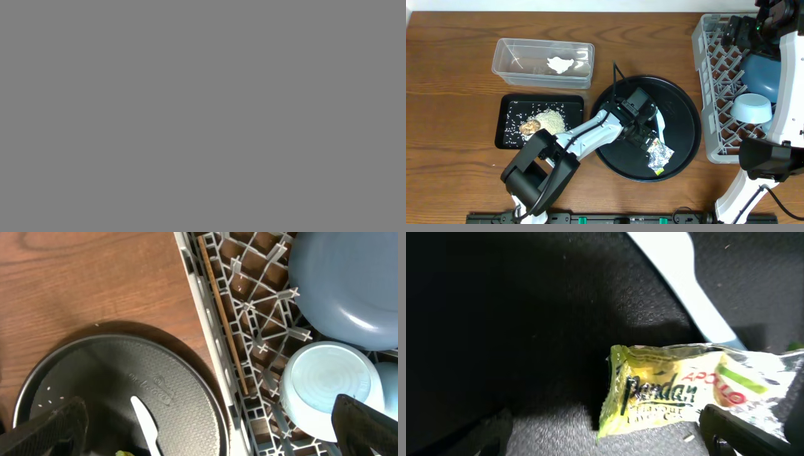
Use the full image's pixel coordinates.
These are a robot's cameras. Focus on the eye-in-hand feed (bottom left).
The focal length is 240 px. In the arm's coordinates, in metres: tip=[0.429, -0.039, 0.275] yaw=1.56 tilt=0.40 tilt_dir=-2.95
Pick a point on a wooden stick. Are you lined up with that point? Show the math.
Wooden stick: at (225, 321)
Going straight down, the gripper lands at: (224, 347)
Error right in the image: about 0.000 m
Error up in the image: about 0.033 m
Image right, in the arm's axes = (cos(yaw), sin(yaw)) = (cos(1.56), sin(1.56)) = (0.011, 1.000)
Image up, in the arm's axes = (-sin(yaw), cos(yaw)) = (-1.000, 0.011)
Move = error right * image right + error up * image up = 0.000 * (0.011, 1.000) + 0.033 * (-1.000, 0.011) = (-0.033, 0.000) m
New position = tip + move = (0.429, -0.039) + (-0.033, 0.000) = (0.396, -0.039) m
Distance to move = sqrt((-0.033)^2 + 0.000^2) = 0.033 m
Lined up (within 0.02 m)? 0.033 >= 0.02, so no
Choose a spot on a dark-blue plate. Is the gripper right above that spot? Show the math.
Dark-blue plate: at (376, 261)
Going straight down, the gripper lands at: (224, 347)
Error right in the image: about 0.160 m
Error up in the image: about 0.100 m
Image right, in the arm's axes = (cos(yaw), sin(yaw)) = (cos(1.56), sin(1.56)) = (0.011, 1.000)
Image up, in the arm's axes = (-sin(yaw), cos(yaw)) = (-1.000, 0.011)
Move = error right * image right + error up * image up = 0.160 * (0.011, 1.000) + 0.100 * (-1.000, 0.011) = (-0.098, 0.161) m
New position = tip + move = (0.429, -0.039) + (-0.098, 0.161) = (0.331, 0.122) m
Distance to move = sqrt((-0.098)^2 + 0.161^2) = 0.188 m
Lined up (within 0.02 m)? 0.188 >= 0.02, so no
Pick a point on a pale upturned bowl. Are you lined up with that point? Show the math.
Pale upturned bowl: at (331, 383)
Going straight down, the gripper lands at: (224, 347)
Error right in the image: about 0.120 m
Error up in the image: about -0.034 m
Image right, in the arm's axes = (cos(yaw), sin(yaw)) = (cos(1.56), sin(1.56)) = (0.011, 1.000)
Image up, in the arm's axes = (-sin(yaw), cos(yaw)) = (-1.000, 0.011)
Move = error right * image right + error up * image up = 0.120 * (0.011, 1.000) + (-0.034) * (-1.000, 0.011) = (0.035, 0.120) m
New position = tip + move = (0.429, -0.039) + (0.035, 0.120) = (0.464, 0.081) m
Distance to move = sqrt(0.035^2 + 0.120^2) = 0.125 m
Lined up (within 0.02 m)? 0.125 >= 0.02, so no
